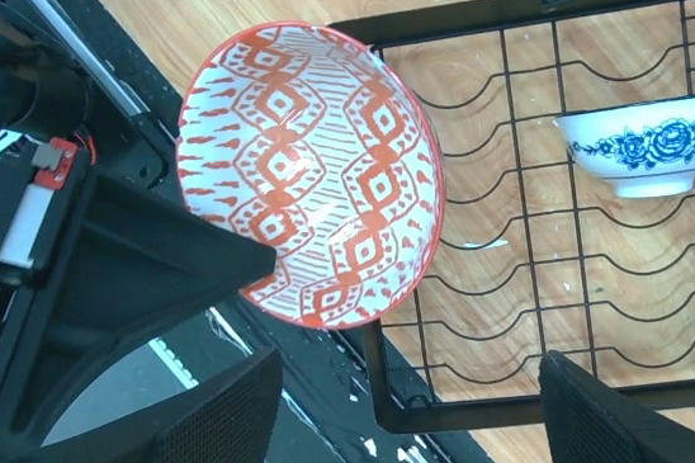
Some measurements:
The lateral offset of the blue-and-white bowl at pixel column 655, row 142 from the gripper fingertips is 13 cm to the right.
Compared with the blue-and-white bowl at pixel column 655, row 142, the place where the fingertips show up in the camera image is lower.
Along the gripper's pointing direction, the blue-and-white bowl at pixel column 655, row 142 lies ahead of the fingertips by 18 cm.
